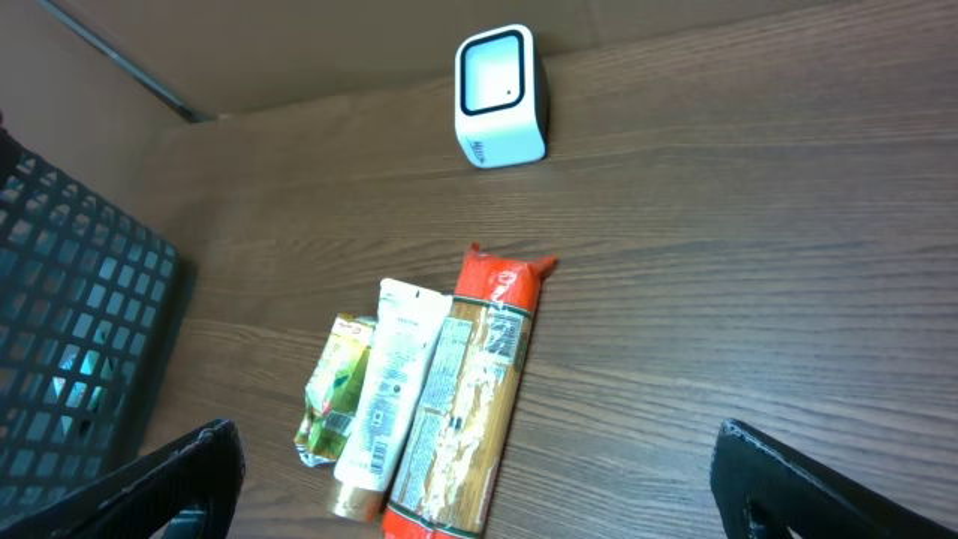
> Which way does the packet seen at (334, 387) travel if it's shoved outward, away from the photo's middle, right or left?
Left
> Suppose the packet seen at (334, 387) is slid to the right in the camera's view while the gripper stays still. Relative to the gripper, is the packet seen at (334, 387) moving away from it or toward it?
Toward it
